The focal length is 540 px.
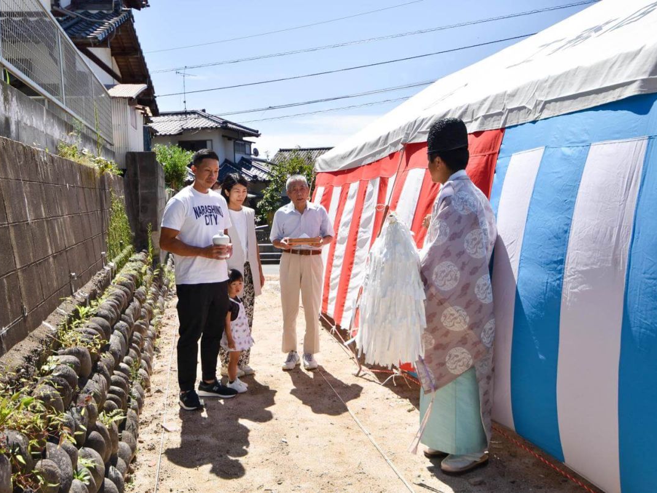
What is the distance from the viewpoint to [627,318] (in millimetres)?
2337

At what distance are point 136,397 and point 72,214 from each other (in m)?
1.39

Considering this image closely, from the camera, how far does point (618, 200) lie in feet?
7.99

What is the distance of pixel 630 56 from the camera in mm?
2471

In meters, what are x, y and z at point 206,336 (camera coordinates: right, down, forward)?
(-0.95, 0.70, 4.17)

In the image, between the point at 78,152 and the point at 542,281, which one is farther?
the point at 78,152

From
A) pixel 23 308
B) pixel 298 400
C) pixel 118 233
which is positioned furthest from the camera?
pixel 118 233

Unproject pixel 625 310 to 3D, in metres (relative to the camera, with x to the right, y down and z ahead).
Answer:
(1.29, 0.28, 2.35)

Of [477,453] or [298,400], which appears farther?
[298,400]

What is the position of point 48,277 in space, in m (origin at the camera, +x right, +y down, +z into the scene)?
(-1.51, 0.17, 2.88)

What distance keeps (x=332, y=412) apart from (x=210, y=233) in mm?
1624

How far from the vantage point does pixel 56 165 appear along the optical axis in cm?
341

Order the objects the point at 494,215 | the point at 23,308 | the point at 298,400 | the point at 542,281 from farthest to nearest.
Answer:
the point at 298,400 > the point at 494,215 > the point at 542,281 > the point at 23,308

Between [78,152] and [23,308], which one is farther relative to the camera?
[78,152]

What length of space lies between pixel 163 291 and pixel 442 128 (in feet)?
20.9

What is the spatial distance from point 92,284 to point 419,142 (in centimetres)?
291

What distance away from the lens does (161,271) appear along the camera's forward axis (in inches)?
353

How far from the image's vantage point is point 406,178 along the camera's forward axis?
4.84 m

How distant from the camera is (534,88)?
314 centimetres

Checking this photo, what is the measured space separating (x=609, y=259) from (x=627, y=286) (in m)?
0.15

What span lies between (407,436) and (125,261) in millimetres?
3933

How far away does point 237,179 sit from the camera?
15.5 ft

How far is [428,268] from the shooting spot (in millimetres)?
3027
